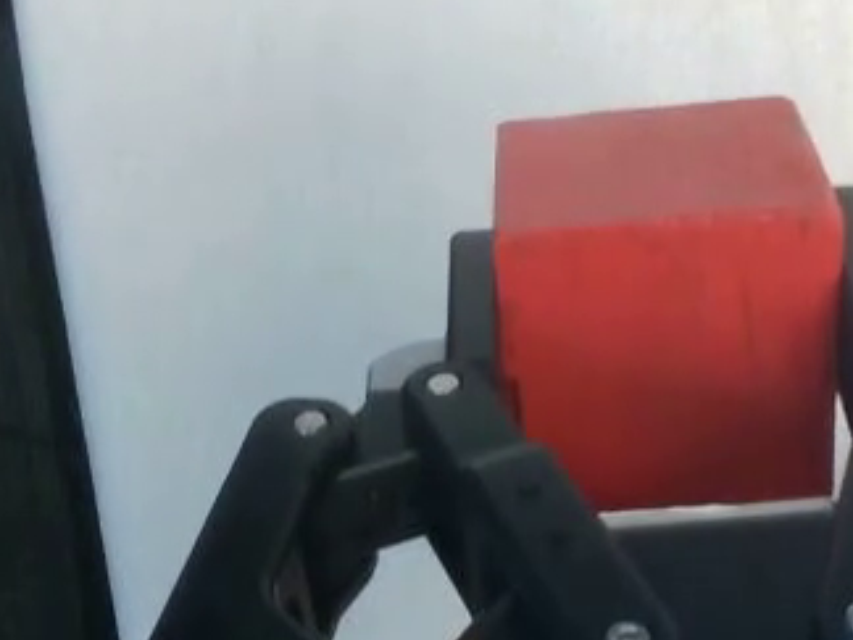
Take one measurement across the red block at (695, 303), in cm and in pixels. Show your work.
Physical size ≈ 4.0 cm
Opposite edges: (499, 313), (836, 296)
Size in pixels = √((836 - 499)² + (313 - 296)²) = 337 px
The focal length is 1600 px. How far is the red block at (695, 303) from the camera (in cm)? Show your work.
Distance = focal length × physical size / size in pixels = 1600 × 4.0 / 337 = 19.0 cm
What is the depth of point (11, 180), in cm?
132.9
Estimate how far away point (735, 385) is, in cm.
20.0
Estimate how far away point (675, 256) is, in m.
0.193
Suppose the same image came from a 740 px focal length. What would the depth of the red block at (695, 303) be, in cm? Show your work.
Distance = focal length × physical size / size in pixels = 740 × 4.0 / 337 = 8.8 cm
